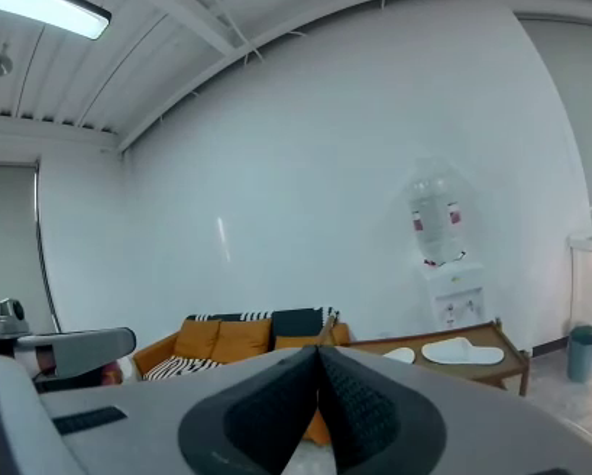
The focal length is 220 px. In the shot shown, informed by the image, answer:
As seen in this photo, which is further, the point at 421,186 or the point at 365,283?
the point at 365,283

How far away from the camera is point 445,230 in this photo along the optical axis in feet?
3.011

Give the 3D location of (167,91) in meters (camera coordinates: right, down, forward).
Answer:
(-1.322, -1.454, 1.827)

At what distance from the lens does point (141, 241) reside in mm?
2384

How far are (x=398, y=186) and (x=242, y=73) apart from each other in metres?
1.652

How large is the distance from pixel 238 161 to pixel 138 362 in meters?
1.856

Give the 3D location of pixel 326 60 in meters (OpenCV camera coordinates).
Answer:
(0.198, -1.314, 1.347)

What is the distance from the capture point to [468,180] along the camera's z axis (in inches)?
40.78

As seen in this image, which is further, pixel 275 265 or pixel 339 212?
pixel 275 265

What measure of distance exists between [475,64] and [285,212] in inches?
65.82

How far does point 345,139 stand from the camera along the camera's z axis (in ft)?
4.398

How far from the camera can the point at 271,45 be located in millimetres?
1531

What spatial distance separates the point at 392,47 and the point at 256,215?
157.7 cm

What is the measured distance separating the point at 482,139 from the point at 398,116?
0.541m

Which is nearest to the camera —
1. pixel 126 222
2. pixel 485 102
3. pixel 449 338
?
pixel 449 338

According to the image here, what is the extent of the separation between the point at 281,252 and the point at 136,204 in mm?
2080

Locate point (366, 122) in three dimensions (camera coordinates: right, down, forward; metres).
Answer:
(0.446, -0.748, 1.269)

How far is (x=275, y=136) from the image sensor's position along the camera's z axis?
1554mm

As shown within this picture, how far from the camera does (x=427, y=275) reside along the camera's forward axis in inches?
37.64

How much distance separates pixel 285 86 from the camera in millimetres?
1496

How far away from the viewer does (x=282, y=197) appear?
61.40 inches

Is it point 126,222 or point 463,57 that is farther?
point 126,222

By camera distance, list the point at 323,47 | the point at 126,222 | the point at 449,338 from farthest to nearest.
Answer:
the point at 126,222 > the point at 323,47 > the point at 449,338
